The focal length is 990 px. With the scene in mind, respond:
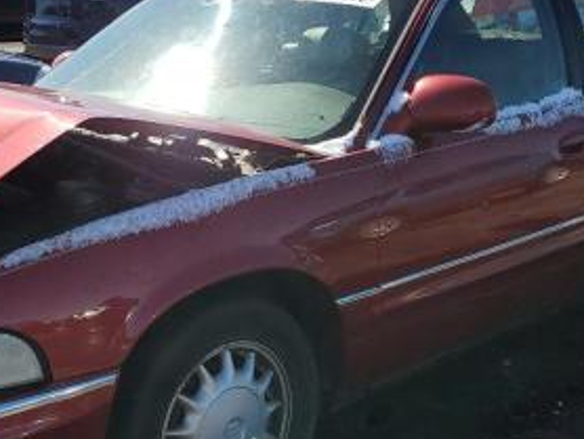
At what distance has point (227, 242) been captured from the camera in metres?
2.48

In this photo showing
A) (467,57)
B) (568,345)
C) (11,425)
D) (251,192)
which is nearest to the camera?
(11,425)

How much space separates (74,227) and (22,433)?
0.50 metres

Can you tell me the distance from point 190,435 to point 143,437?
176 millimetres

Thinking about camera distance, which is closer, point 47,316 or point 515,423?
point 47,316

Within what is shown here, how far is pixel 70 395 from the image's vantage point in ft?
7.26

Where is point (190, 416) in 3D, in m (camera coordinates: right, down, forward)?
(-0.26, 0.51, 2.52)

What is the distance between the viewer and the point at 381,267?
9.51 feet

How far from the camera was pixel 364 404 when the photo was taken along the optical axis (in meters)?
3.63

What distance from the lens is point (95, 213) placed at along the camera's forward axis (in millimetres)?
2597

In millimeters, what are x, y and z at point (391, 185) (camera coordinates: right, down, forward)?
(285, -96, 2897)

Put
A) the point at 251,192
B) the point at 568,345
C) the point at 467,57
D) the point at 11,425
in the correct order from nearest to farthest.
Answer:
the point at 11,425
the point at 251,192
the point at 467,57
the point at 568,345

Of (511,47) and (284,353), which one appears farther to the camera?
(511,47)

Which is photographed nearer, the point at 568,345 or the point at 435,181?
the point at 435,181

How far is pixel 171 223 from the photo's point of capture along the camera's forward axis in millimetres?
2414

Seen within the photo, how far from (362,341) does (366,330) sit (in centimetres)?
3

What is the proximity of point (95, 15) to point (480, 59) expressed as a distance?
787 cm

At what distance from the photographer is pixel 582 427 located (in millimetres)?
3487

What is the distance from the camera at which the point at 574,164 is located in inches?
140

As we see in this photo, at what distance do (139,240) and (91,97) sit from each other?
107cm

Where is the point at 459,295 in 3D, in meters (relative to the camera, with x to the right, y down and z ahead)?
(0.53, 0.24, 3.21)

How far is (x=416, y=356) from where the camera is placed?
3180 millimetres

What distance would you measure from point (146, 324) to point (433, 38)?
142 centimetres
